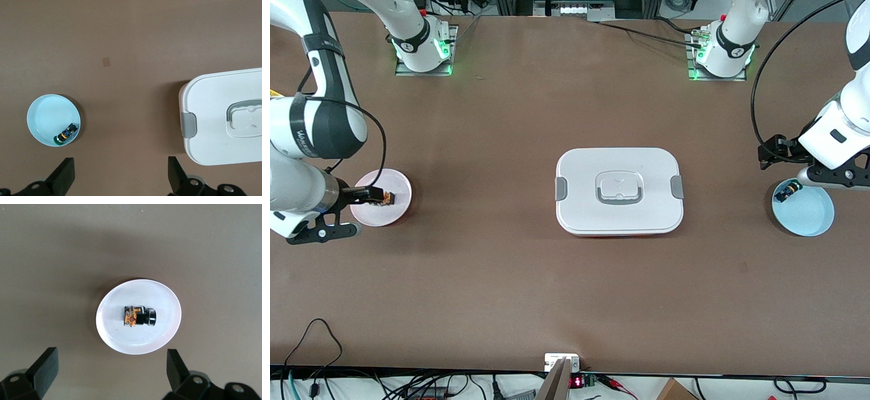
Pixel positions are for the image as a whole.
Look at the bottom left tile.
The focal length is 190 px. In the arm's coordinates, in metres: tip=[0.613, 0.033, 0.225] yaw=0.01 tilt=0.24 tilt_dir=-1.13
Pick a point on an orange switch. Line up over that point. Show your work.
Orange switch: at (139, 315)
Going straight down, the gripper lands at: (108, 278)
Error right in the image ≈ 0.059 m
Error up in the image ≈ -0.072 m
Image right, in the arm's axes = (cos(yaw), sin(yaw)) = (cos(0.01), sin(0.01)) = (1.000, 0.010)
Image up, in the arm's axes = (-sin(yaw), cos(yaw)) = (-0.010, 1.000)
Move = error right × image right + error up × image up = 0.059 × (1.000, 0.010) + (-0.072) × (-0.010, 1.000) = (0.060, -0.071) m
Goal = tip + move = (0.613, 0.033) + (0.060, -0.071) = (0.673, -0.038) m
Length of the move = √(0.060² + (-0.071)²) = 0.093 m
Lined up already (within 0.02 m)? 0.093 ≥ 0.02, so no
